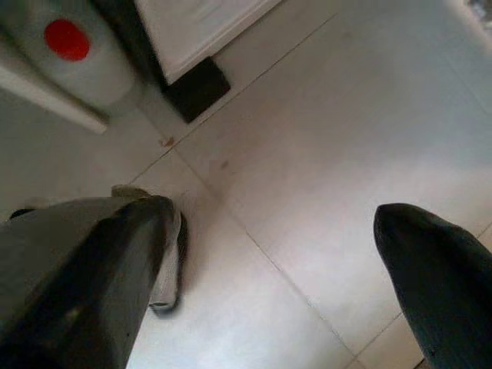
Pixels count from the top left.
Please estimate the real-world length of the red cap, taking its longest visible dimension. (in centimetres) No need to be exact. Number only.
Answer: 5
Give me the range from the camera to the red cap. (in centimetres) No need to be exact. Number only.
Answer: 35
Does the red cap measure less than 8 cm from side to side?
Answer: Yes
